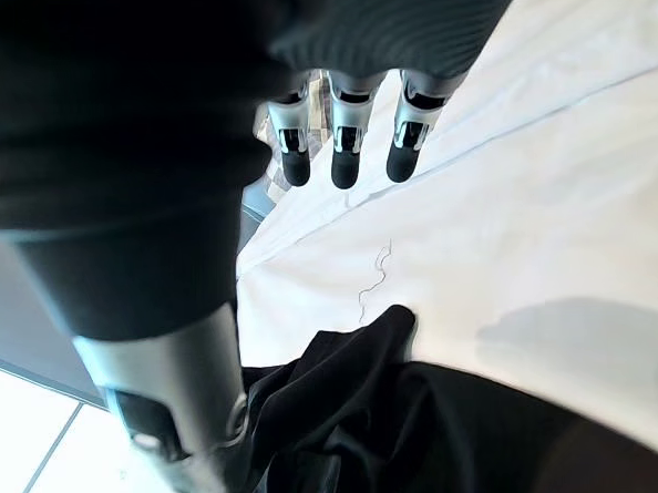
distance from camera to the spot at (258, 176): 65 millimeters
distance from camera to the spot at (212, 278): 66 millimeters
distance from camera to the spot at (524, 145): 272 millimeters
distance from camera to the spot at (74, 126): 45 millimeters
